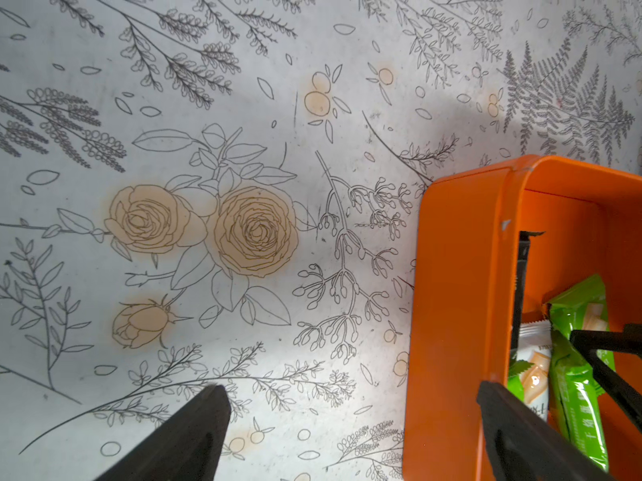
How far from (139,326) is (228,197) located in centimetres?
6.2

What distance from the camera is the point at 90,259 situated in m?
0.114

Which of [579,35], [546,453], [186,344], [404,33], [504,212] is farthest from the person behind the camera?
[579,35]

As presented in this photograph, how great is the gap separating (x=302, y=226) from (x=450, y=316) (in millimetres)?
84

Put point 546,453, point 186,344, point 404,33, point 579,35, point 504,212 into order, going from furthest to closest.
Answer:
point 579,35 > point 404,33 > point 186,344 > point 504,212 > point 546,453

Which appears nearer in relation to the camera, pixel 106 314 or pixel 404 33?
pixel 106 314

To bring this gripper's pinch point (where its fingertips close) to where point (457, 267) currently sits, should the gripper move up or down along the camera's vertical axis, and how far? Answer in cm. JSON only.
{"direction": "up", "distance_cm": 3.9}

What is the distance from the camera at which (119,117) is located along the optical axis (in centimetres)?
11.5

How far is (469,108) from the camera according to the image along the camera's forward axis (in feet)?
0.534

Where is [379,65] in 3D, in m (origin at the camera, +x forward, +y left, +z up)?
(0.145, -0.032, 0.089)

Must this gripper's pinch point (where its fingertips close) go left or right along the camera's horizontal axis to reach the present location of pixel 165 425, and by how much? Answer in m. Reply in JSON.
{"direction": "left", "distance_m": 0.051}

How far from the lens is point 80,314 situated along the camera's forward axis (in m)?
0.114

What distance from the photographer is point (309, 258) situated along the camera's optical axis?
0.138 m

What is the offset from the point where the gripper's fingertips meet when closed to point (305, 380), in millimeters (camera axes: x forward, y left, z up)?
(46, 17, -17)

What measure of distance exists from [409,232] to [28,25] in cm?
17.5

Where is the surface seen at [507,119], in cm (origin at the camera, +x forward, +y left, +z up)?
(17.2, -12.7, 7.7)

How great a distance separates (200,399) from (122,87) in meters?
0.113

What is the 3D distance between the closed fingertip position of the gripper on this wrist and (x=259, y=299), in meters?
0.059

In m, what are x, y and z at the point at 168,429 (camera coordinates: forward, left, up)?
(0.075, 0.040, -0.047)

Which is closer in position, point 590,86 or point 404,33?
point 404,33

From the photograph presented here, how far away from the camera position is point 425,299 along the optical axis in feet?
0.477

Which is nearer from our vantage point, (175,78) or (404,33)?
(175,78)

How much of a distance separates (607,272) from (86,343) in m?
0.343

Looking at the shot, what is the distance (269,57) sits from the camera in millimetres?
129

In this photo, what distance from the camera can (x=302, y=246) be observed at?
0.137 metres

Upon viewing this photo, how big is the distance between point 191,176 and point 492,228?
129mm

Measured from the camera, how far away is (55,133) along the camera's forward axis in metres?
0.110
